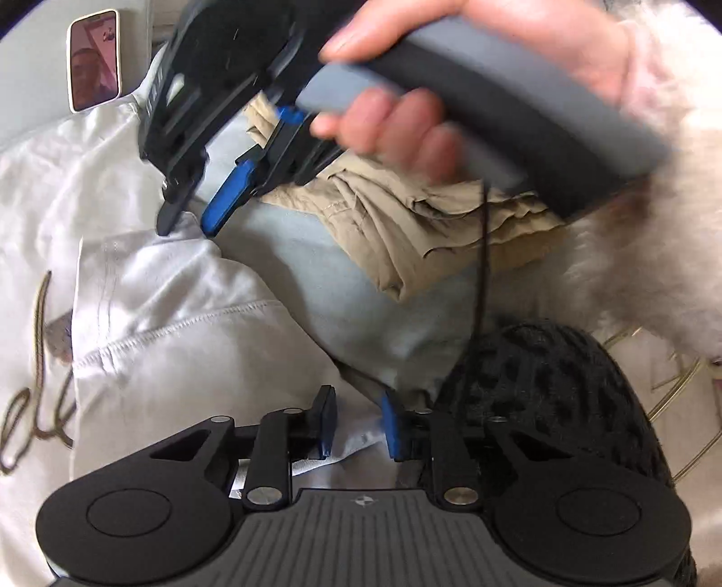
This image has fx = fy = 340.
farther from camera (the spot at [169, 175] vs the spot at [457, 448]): The spot at [169, 175].
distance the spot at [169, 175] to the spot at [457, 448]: 15.8 cm.
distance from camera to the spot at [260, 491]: 6.1 cm.
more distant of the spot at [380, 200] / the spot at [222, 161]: The spot at [222, 161].
